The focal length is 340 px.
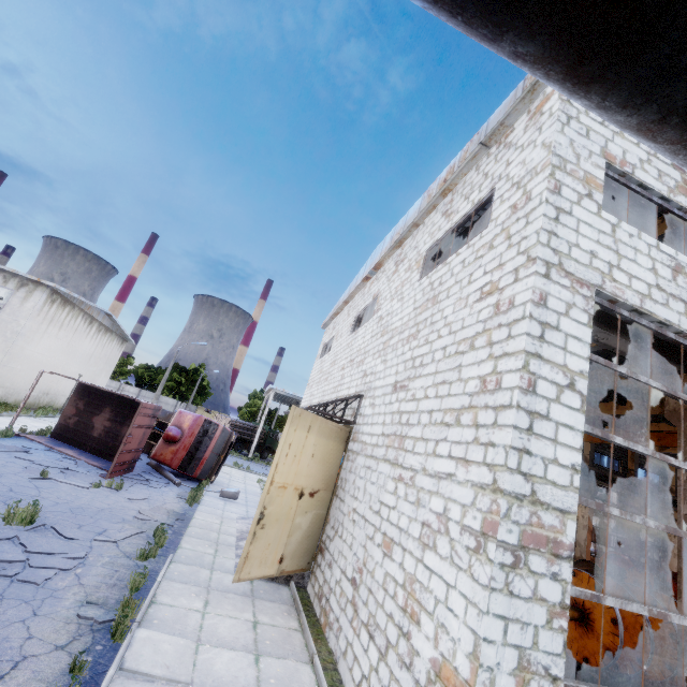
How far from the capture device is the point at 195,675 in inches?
196

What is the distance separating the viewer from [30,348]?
73.3ft

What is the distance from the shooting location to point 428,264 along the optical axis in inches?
381

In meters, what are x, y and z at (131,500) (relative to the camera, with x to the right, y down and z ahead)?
(-7.28, 5.40, 11.79)

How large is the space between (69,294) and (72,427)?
11579mm

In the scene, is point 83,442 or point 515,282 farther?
point 83,442

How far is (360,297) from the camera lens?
16156mm

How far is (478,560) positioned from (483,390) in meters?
2.19

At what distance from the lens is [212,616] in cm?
654

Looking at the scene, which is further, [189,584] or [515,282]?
[189,584]

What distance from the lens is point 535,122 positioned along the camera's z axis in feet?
21.2

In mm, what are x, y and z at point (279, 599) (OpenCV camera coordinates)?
(-1496, 5997, 8047)

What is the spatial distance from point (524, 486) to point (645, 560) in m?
69.2

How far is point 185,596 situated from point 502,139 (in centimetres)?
1174

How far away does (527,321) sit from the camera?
4.71 meters

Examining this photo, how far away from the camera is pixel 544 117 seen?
6.20 metres

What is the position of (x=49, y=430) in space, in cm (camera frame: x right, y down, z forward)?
(-1576, 470, 1844)

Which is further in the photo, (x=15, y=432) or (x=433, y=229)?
(x=15, y=432)

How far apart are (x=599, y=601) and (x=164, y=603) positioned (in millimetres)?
7126

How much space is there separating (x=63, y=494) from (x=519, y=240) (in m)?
13.8

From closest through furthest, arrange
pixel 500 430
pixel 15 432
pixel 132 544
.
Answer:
pixel 500 430
pixel 132 544
pixel 15 432

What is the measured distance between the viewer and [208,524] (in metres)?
11.8

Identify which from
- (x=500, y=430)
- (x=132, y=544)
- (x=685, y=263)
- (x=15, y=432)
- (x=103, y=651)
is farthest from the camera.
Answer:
(x=15, y=432)
